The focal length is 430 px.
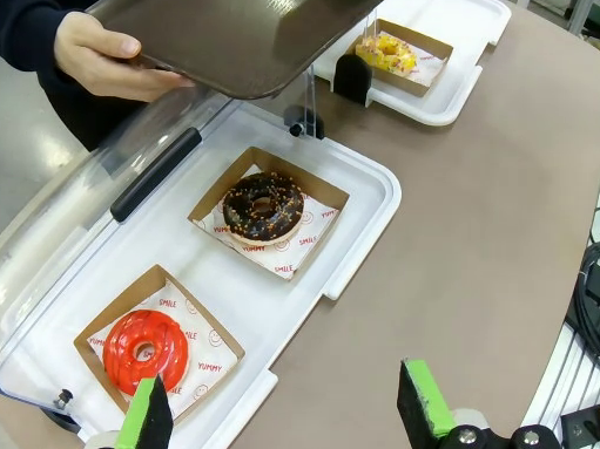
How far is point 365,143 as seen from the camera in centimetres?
57.2

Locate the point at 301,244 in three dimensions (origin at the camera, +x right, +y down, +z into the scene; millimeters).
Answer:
(1, 23, 489)

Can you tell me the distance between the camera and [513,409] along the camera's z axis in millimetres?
397

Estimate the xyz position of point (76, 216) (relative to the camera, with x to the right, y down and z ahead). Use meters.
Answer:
(-0.178, -0.008, 0.307)

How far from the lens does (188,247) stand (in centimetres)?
48.7

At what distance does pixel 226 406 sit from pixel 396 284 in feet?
0.75

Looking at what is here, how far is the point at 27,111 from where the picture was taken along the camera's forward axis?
6.318ft

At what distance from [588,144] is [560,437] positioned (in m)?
0.47

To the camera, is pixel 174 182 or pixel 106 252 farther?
pixel 174 182

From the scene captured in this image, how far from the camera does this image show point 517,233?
0.50m

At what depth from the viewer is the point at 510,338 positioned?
0.44 m

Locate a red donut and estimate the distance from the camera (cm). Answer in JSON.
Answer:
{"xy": [147, 351], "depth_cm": 40.4}

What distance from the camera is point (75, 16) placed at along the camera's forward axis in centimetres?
33.7

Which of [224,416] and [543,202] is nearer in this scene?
[224,416]

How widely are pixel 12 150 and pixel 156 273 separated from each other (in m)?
1.92

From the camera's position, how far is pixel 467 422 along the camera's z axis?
0.11m

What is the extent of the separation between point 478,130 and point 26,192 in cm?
184.6

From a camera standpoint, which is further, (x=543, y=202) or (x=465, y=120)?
(x=465, y=120)
